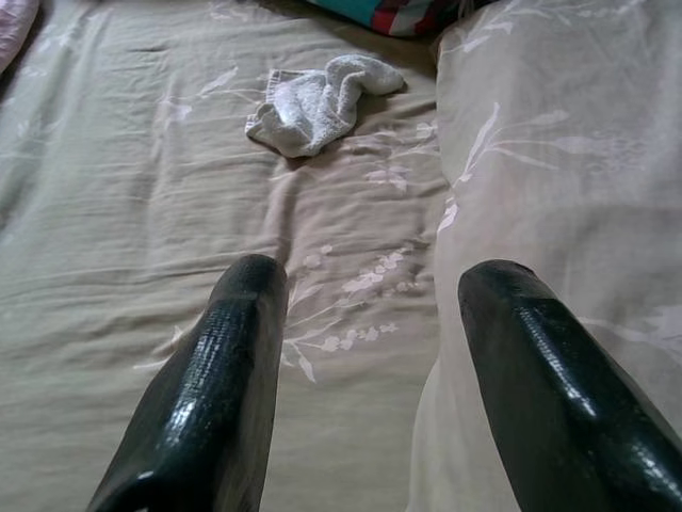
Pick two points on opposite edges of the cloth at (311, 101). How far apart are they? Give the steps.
Physical span ≈ 18.4 cm
Endpoints: (261, 142), (367, 56)
Span in pixels = √((367 - 261)² + (142 - 56)²) = 136 px
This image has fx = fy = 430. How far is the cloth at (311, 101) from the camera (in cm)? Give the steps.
Distance from the camera = focal length · physical span / span in pixels = 430 · 18.4 / 136 = 58.2 cm
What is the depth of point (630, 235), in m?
0.269
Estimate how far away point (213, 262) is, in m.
0.434
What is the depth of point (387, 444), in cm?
31.8
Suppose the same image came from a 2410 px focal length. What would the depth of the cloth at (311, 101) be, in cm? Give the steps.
Distance from the camera = focal length · physical span / span in pixels = 2410 · 18.4 / 136 = 326.1 cm
